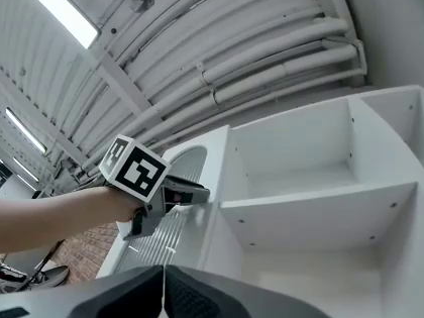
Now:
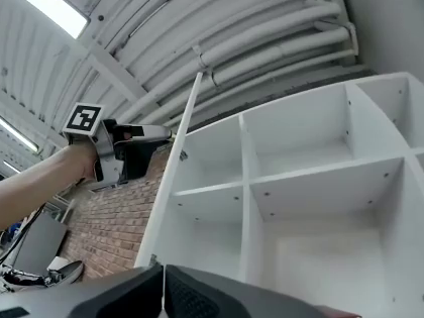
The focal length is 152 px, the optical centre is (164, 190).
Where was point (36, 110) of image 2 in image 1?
[49, 113]
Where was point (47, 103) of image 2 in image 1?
[59, 108]
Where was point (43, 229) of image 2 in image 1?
hidden
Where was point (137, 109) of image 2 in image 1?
[140, 122]
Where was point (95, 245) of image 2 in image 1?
[83, 253]
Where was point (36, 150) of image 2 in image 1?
[44, 152]
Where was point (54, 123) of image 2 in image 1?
[63, 128]
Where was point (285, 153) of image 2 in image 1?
[279, 177]
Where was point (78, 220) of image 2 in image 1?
hidden
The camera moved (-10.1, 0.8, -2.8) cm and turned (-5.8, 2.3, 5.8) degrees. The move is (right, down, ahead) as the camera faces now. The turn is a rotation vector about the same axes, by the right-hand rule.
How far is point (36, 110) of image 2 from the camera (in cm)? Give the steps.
Match in image 1: (49, 113)
Lens distortion: too large to triangulate
Depth by eye ≈ 202.0 cm
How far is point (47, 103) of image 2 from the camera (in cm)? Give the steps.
Match in image 1: (59, 108)
Lens distortion: too large to triangulate
Depth by eye ≈ 186.0 cm
